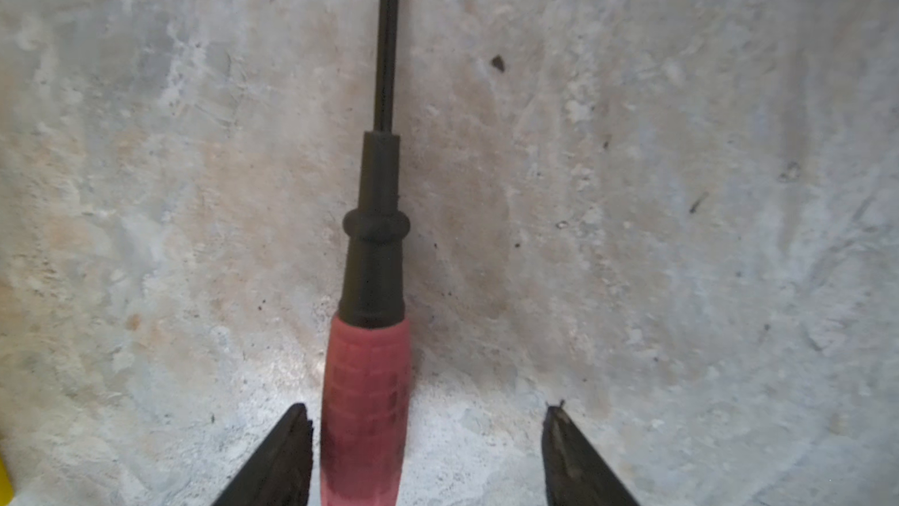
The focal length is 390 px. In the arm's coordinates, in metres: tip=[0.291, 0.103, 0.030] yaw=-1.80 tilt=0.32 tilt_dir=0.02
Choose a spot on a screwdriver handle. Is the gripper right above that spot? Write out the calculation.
Screwdriver handle: pixel (367, 375)
Spot straight below the gripper: (430, 379)
Offset right in the picture ≈ -0.013 m
Offset up in the picture ≈ 0.013 m
Picture right, in the arm's axes = (cos(yaw), sin(yaw)) = (cos(-1.80), sin(-1.80)) = (-0.227, -0.974)
Picture up, in the arm's axes = (-sin(yaw), cos(yaw)) = (0.974, -0.227)
Move = offset right × picture right + offset up × picture up = -0.013 × (-0.227, -0.974) + 0.013 × (0.974, -0.227) = (0.016, 0.010) m
Target = tip + move = (0.291, 0.103) + (0.016, 0.010) = (0.307, 0.113) m
Distance to move = √(0.016² + 0.010²) = 0.019 m
Lined up (within 0.02 m)? 0.019 < 0.02, so yes
